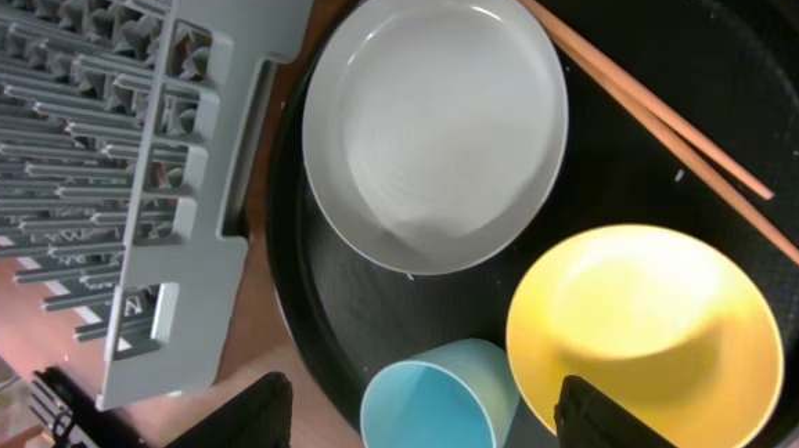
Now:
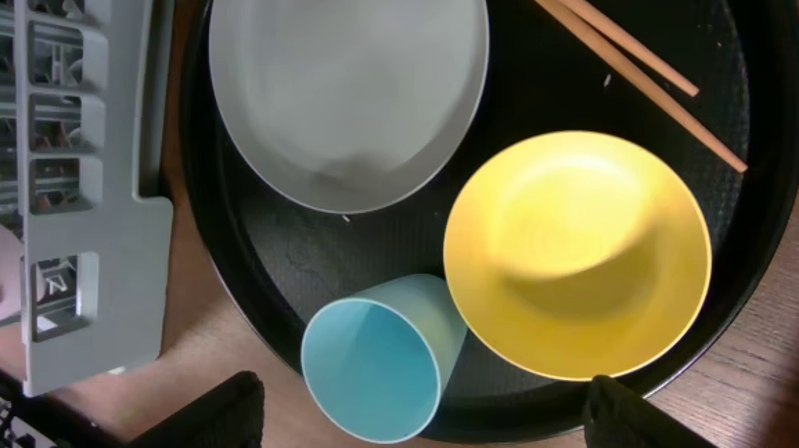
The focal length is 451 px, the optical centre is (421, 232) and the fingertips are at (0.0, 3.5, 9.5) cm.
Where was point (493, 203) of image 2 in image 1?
[559, 282]
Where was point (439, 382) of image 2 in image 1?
out of view
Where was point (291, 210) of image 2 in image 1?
[359, 264]
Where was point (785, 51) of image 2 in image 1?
out of view
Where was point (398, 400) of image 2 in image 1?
out of view
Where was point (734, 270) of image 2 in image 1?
out of view
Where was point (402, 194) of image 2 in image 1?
[469, 262]
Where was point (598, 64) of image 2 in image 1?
[670, 159]
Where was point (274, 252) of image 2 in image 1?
[337, 300]
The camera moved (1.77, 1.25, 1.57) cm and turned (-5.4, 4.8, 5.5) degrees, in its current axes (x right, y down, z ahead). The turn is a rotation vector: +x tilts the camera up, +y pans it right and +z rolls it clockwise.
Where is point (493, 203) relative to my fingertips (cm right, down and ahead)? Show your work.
Match in image 1: (559, 282)
Lens distortion: small
Corrected for the turn = (559, 282) rotated by (5.4, -4.8, -5.5) degrees = (520, 227)
Shift in x = 520 - 493 = 27 px
Pixels from centre = 520 - 421 = 99 px
Depth = (focal length × move right - pixels from centre × move ahead) / shift = (451 × 1.77 - 99 × 1.57) / 27 = (798.27 - 155.43) / 27 = 642.84 / 27 = 23.8 cm
Right of the camera = (x - centre x) × depth / focal length = (493 - 421) × 23.8 / 451 = 3.8 cm
Down from the camera = (y - centre y) × depth / focal length = (203 - 232) × 23.8 / 451 = -1.5 cm
Offset = (right, down, depth) - fingertips = (3.8, -1.5, 23.8) - (0.0, 3.5, 9.5) = (3.8, -5.0, 14.3) cm
Would closing now pinch that exact spot? no
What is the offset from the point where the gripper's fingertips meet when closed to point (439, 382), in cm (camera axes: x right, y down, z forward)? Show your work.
Match in image 1: out of view, so can't triangulate
Estimated depth ≈ 20.4 cm
Right of the camera = (x - centre x) × depth / focal length = (439 - 421) × 20.4 / 451 = 0.8 cm
Down from the camera = (y - centre y) × depth / focal length = (382 - 232) × 20.4 / 451 = 6.8 cm
Offset = (right, down, depth) - fingertips = (0.8, 6.8, 20.4) - (0.0, 3.5, 9.5) = (0.8, 3.3, 10.9) cm
Would closing now pinch that exact spot? no
